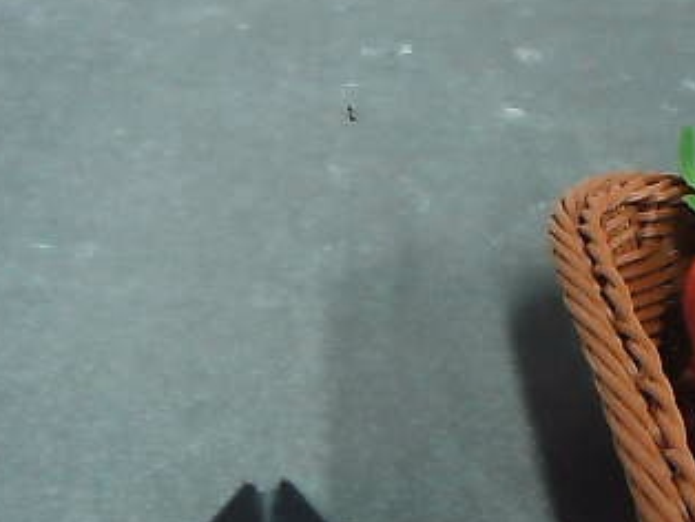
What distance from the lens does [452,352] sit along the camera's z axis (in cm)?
34.4

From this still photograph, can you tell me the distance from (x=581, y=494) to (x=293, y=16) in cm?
37.8

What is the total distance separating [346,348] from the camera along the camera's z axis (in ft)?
1.12

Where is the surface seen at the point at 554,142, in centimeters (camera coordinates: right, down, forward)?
(9.7, -5.6, 48.1)

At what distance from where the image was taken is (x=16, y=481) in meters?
0.28

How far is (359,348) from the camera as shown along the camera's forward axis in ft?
1.12

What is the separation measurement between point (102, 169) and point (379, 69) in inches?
6.90

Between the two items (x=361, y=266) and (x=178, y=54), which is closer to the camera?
(x=361, y=266)

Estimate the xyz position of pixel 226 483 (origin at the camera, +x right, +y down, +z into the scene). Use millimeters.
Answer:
(-35, 64, 286)

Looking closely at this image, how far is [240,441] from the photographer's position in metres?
0.30

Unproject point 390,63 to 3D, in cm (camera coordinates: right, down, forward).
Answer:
(2.3, -10.7, 54.4)

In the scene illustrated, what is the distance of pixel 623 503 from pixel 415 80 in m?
0.29

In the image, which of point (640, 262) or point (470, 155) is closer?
point (640, 262)

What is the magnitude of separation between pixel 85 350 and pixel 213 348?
0.04 metres

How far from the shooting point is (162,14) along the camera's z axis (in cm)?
58.2

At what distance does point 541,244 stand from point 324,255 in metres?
0.09

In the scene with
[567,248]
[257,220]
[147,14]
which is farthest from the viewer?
[147,14]

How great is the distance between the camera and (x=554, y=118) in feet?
1.65

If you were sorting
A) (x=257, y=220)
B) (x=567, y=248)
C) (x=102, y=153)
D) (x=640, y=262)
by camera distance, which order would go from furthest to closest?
(x=102, y=153)
(x=257, y=220)
(x=640, y=262)
(x=567, y=248)

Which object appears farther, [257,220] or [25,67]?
[25,67]

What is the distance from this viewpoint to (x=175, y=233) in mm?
391

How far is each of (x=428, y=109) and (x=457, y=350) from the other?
18.6 centimetres

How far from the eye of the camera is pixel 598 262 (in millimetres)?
272
